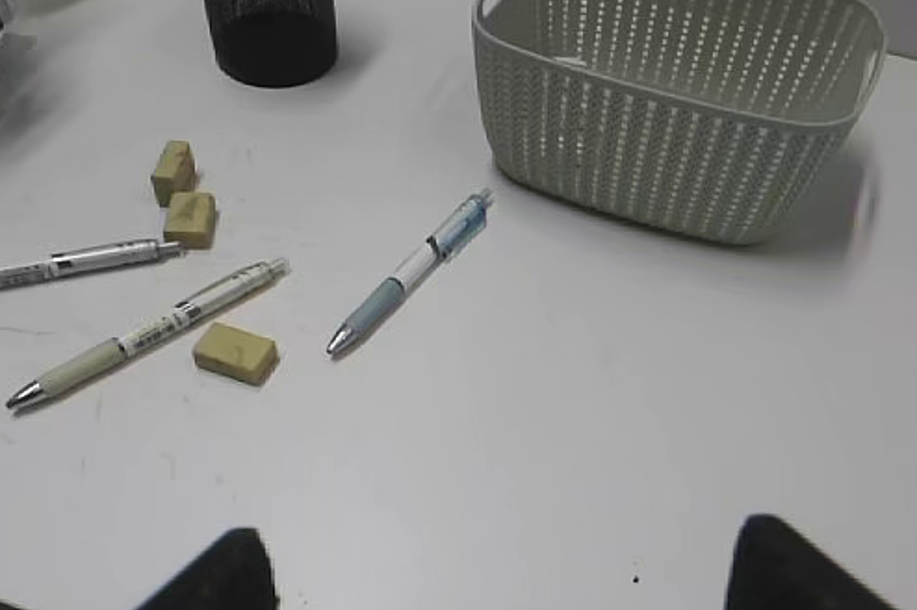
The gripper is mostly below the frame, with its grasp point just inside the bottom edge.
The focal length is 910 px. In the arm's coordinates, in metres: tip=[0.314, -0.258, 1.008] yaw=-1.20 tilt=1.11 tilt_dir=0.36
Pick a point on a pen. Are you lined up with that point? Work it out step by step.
Pen: pixel (117, 351)
Where the gripper would land if it went straight down: below the picture
Gap right in the picture ≈ -0.168 m
Gap up in the picture ≈ 0.231 m
Picture right, in the arm's axes = (cos(yaw), sin(yaw)) = (cos(-1.20), sin(-1.20)) = (0.362, -0.932)
Picture up, in the arm's axes = (-sin(yaw), cos(yaw)) = (0.932, 0.362)
Move = gap right × picture right + gap up × picture up = -0.168 × (0.362, -0.932) + 0.231 × (0.932, 0.362) = (0.154, 0.240) m
Goal = tip + move = (0.314, -0.258) + (0.154, 0.240) = (0.468, -0.018) m
Distance to move = √(0.154² + 0.240²) = 0.285 m
Lined up (within 0.02 m)? 0.285 ≥ 0.02, so no
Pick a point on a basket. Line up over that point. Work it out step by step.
Basket: pixel (684, 112)
Where the gripper would land if it went straight down: below the picture
Gap right in the picture ≈ 0.096 m
Gap up in the picture ≈ 0.326 m
Picture right, in the arm's axes = (cos(yaw), sin(yaw)) = (cos(-1.20), sin(-1.20)) = (0.362, -0.932)
Picture up, in the arm's axes = (-sin(yaw), cos(yaw)) = (0.932, 0.362)
Move = gap right × picture right + gap up × picture up = 0.096 × (0.362, -0.932) + 0.326 × (0.932, 0.362) = (0.339, 0.029) m
Goal = tip + move = (0.314, -0.258) + (0.339, 0.029) = (0.653, -0.229) m
Distance to move = √(0.339² + 0.029²) = 0.340 m
Lined up already (within 0.02 m)? 0.340 ≥ 0.02, so no
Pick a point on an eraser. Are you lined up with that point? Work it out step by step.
Eraser: pixel (234, 353)
Where the gripper would land if it went straight down: below the picture
Gap right in the picture ≈ -0.114 m
Gap up in the picture ≈ 0.230 m
Picture right, in the arm's axes = (cos(yaw), sin(yaw)) = (cos(-1.20), sin(-1.20)) = (0.362, -0.932)
Picture up, in the arm's axes = (-sin(yaw), cos(yaw)) = (0.932, 0.362)
Move = gap right × picture right + gap up × picture up = -0.114 × (0.362, -0.932) + 0.230 × (0.932, 0.362) = (0.173, 0.190) m
Goal = tip + move = (0.314, -0.258) + (0.173, 0.190) = (0.487, -0.068) m
Distance to move = √(0.173² + 0.190²) = 0.257 m
Lined up (within 0.02 m)? 0.257 ≥ 0.02, so no
